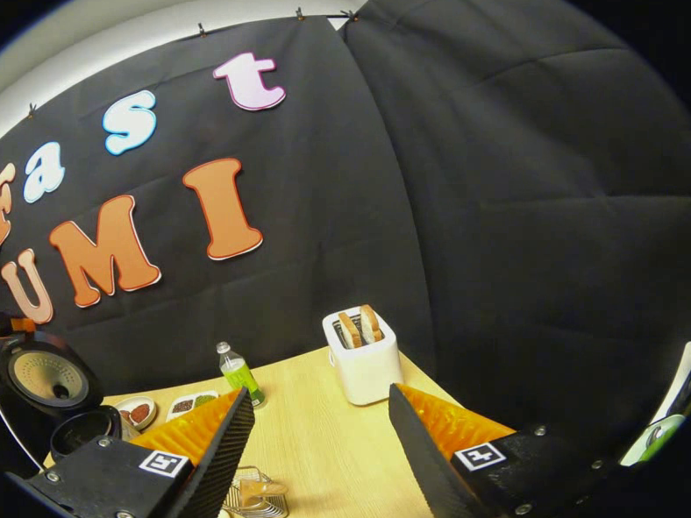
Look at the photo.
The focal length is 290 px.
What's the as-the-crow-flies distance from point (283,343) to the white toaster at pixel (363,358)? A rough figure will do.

They're about 45 cm apart.

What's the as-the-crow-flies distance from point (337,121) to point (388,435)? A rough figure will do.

They're about 91 cm apart.

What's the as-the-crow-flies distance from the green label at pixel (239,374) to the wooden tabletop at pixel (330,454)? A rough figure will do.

They're about 28 cm apart.

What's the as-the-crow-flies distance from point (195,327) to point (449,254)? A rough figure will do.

They're about 80 cm apart.

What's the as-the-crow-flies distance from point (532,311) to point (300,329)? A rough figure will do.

They're about 68 cm apart.

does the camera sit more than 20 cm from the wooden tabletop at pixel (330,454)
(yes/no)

yes

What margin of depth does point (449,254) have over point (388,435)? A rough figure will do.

39 cm.

